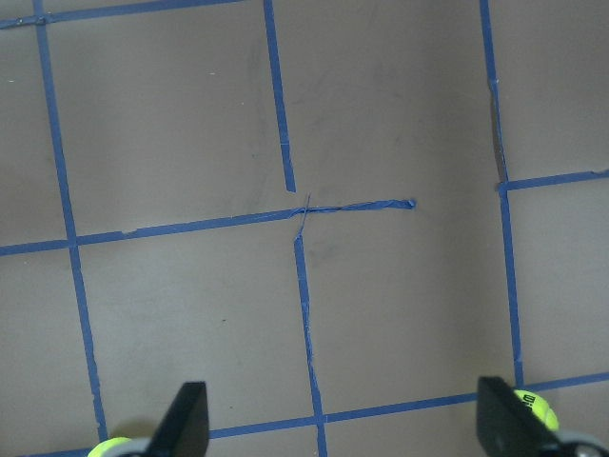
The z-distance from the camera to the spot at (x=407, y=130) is 19.4 inches.
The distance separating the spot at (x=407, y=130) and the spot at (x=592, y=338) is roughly 13.0 inches.
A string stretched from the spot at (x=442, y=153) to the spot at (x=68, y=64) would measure 16.4 inches.
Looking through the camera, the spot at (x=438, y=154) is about 19.5 inches away.
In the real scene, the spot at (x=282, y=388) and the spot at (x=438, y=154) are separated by 12.6 inches, point to point.
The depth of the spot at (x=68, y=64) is 18.5 inches.
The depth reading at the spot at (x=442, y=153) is 19.5 inches.
